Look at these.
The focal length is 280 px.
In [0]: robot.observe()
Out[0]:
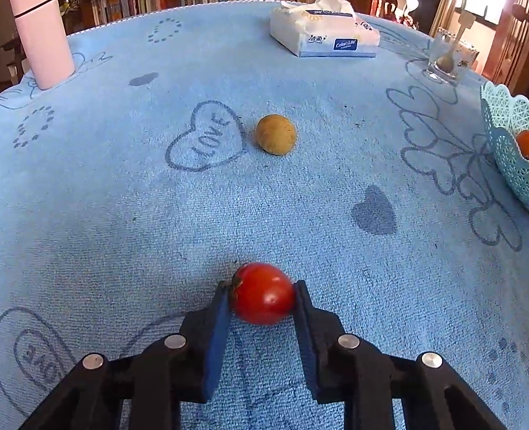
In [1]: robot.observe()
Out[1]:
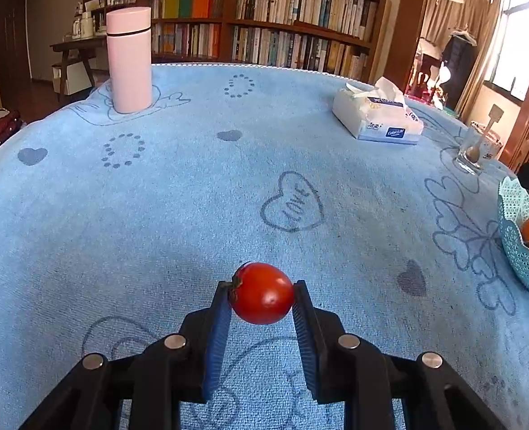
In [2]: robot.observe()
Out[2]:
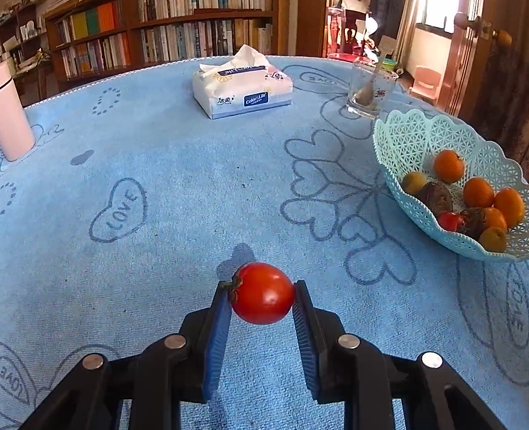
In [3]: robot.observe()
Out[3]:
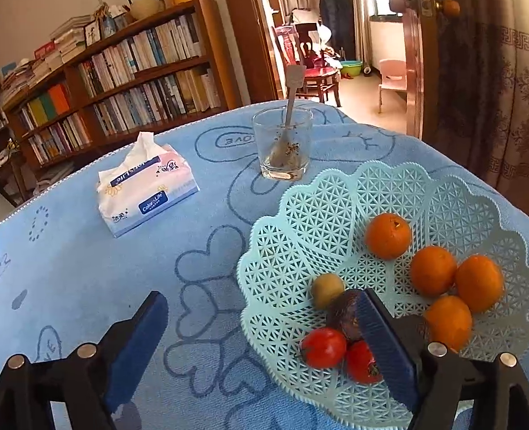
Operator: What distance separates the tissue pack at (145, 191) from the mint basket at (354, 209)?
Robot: 24 cm
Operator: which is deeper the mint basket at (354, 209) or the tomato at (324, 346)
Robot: the mint basket
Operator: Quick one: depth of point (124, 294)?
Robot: 24 cm
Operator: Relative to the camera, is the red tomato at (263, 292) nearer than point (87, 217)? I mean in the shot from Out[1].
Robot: yes
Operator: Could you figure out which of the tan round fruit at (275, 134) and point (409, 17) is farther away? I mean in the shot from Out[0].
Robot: point (409, 17)
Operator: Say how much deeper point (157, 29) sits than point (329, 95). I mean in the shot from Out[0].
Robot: 10 cm
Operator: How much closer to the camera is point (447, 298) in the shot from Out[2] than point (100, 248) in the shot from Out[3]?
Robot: 12 cm
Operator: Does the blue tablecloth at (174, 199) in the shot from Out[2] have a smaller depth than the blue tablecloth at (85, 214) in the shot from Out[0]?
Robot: no
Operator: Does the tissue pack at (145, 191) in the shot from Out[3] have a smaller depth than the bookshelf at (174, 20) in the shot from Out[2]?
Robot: yes
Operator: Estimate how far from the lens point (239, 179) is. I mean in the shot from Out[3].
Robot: 35 cm
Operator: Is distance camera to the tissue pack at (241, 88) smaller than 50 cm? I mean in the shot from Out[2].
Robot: yes
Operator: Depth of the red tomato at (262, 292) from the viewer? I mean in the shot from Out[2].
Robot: 11 cm
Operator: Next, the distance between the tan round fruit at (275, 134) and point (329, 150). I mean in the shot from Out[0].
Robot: 4 cm
